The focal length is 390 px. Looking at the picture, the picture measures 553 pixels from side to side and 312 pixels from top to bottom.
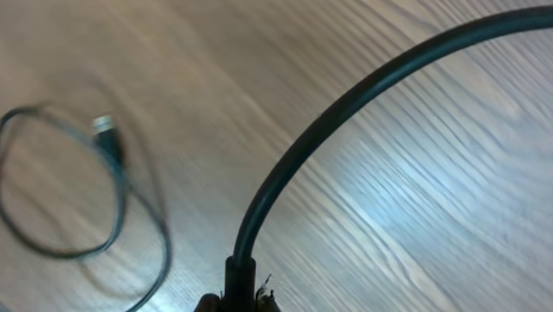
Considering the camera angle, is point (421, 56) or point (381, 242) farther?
point (381, 242)

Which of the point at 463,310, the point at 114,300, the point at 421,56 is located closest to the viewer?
the point at 421,56

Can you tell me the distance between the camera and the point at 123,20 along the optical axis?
29.6 centimetres

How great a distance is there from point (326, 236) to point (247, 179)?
73 millimetres

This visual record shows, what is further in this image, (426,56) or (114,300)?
(114,300)

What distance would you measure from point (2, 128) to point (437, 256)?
1.180 feet

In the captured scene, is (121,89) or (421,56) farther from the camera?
(121,89)

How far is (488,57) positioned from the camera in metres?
0.28

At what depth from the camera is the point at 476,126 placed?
10.98 inches

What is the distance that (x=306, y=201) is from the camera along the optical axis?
0.29 meters

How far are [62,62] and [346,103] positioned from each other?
276 millimetres

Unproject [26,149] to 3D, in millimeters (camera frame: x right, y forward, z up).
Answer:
(-209, 306, 6)

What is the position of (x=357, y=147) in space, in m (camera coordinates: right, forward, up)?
(0.058, 0.286, 0.006)

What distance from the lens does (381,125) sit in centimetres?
28.4

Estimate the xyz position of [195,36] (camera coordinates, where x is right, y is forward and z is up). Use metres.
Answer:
(-0.061, 0.292, 0.090)

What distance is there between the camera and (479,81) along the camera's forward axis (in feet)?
0.91

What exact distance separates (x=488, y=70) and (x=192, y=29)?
21.1 cm

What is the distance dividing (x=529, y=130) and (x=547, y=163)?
26 millimetres

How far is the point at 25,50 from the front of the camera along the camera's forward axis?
30.3cm

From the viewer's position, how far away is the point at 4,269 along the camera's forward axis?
1.027ft

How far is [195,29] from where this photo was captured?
11.48 inches

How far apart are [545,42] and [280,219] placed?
215 millimetres

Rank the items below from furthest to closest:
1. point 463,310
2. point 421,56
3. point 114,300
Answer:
point 114,300
point 463,310
point 421,56
